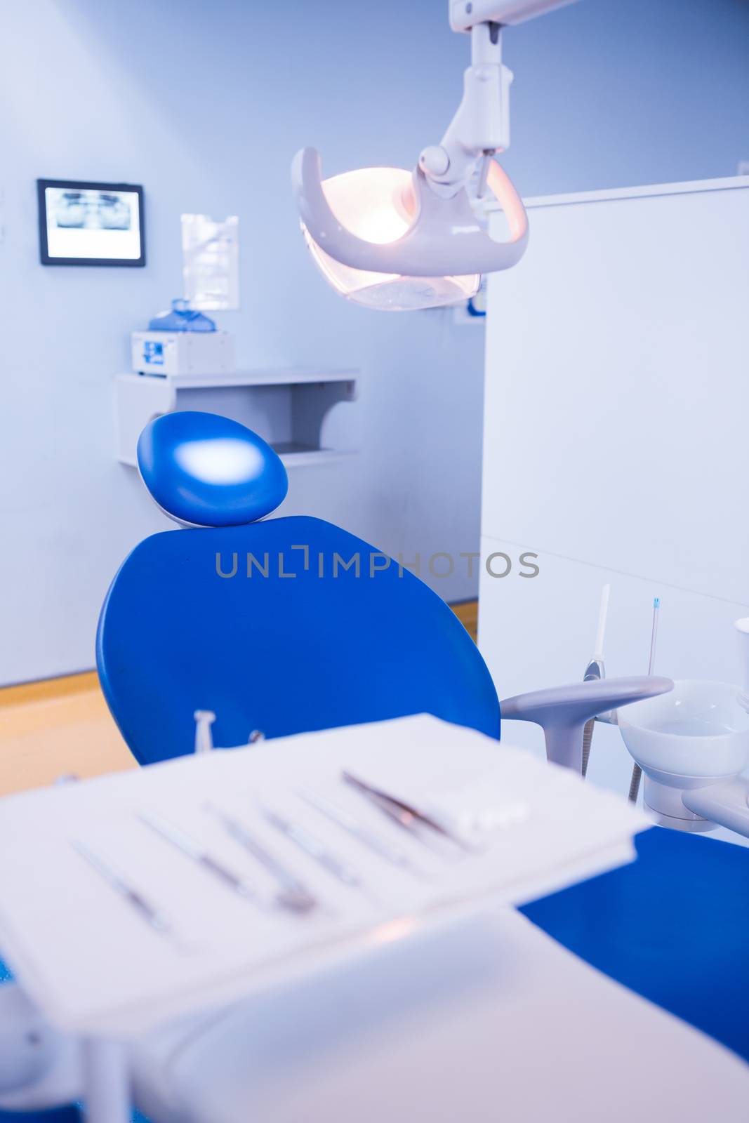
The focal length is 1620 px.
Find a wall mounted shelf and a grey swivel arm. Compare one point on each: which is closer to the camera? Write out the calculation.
Wall mounted shelf: at (246, 403), depth ~ 482.4 cm
Grey swivel arm: at (578, 711), depth ~ 231.2 cm
Depths: 231.2 < 482.4
Closer to the camera: grey swivel arm
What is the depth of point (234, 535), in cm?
245.0
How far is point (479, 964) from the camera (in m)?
1.684
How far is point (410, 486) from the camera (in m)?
5.315
